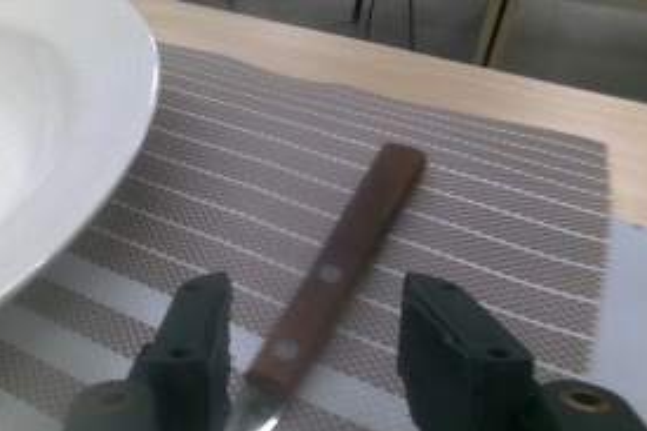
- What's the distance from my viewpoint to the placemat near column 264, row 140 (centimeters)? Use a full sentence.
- Relative to the camera, the placemat near column 264, row 140 sits at a depth of 19.2 cm.
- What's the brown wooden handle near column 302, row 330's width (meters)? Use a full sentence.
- To grasp the brown wooden handle near column 302, row 330, the gripper must open about 0.013 m.
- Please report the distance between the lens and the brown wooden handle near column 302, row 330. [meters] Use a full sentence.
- The camera sees the brown wooden handle near column 302, row 330 at a depth of 0.130 m.
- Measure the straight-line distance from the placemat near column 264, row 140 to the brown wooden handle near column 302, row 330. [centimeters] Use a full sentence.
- The distance of the placemat near column 264, row 140 from the brown wooden handle near column 302, row 330 is about 9.1 cm.
